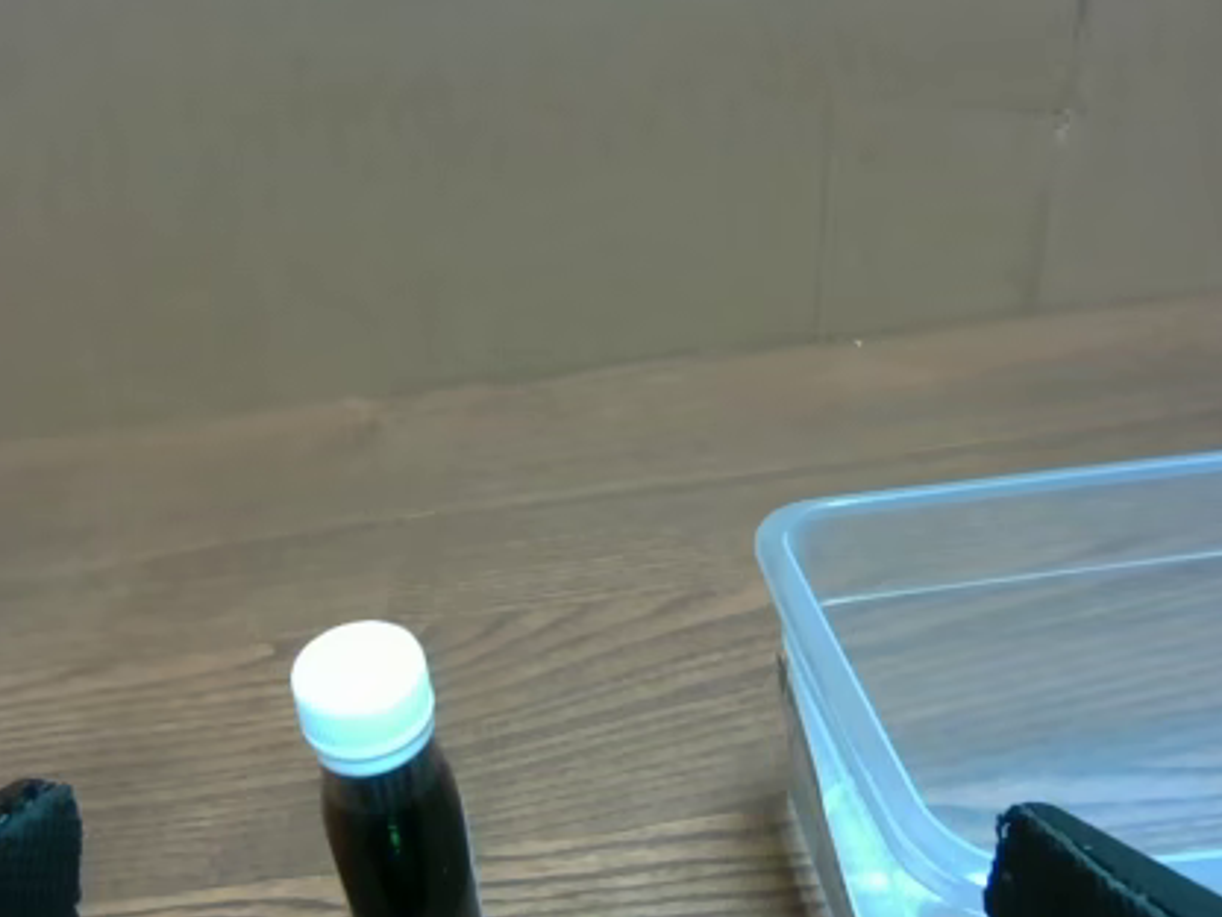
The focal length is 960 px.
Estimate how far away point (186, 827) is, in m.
0.320
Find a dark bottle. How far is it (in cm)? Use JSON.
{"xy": [362, 674], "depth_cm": 20.7}
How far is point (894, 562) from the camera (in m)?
0.274
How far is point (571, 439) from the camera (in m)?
0.541
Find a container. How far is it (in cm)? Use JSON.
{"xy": [1147, 642], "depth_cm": 29.6}
